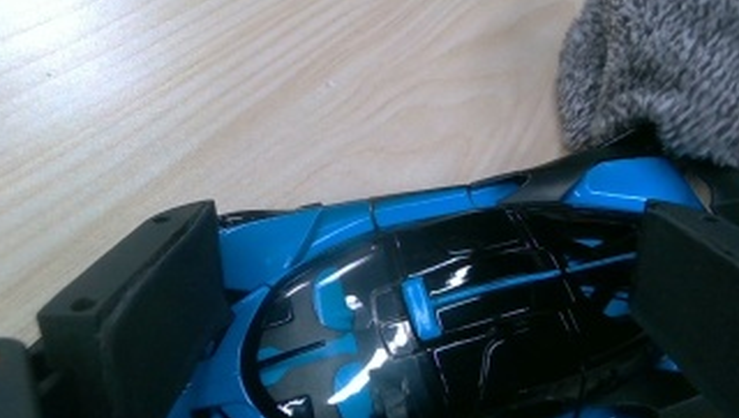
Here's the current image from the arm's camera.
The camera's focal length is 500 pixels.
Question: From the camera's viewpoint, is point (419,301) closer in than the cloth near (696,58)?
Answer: Yep.

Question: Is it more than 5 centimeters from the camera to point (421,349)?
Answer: Yep.

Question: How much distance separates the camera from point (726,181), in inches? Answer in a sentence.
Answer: The distance between the lens and point (726,181) is 4.3 inches.

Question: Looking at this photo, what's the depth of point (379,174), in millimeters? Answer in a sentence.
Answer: From the viewpoint of this photo, point (379,174) is 148 millimeters away.

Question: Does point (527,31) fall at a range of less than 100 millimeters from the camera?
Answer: Nope.

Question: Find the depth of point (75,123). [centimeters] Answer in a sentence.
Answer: In camera coordinates, point (75,123) has a depth of 14.7 centimeters.

